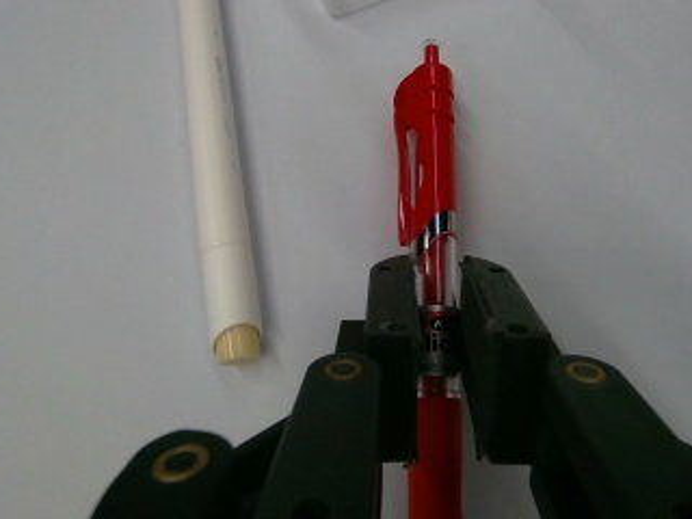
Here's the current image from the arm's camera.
the surface at (651,145) to the surface at (100,342) dist: 158 millimetres.
the surface at (690,386) z distance from camera: 103 millimetres.
range to the surface at (360,104): 140 millimetres.
Euclidean distance the surface at (150,373) to the surface at (360,104): 94 millimetres.
the surface at (431,145) observed depth: 98 millimetres.
the surface at (690,386) → the surface at (431,145) length: 83 millimetres.
